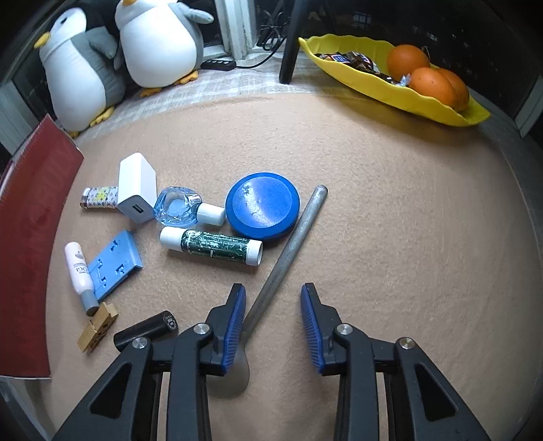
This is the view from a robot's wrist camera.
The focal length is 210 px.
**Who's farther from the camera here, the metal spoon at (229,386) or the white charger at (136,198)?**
the white charger

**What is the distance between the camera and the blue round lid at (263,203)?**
136 mm

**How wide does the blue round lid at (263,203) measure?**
49 mm

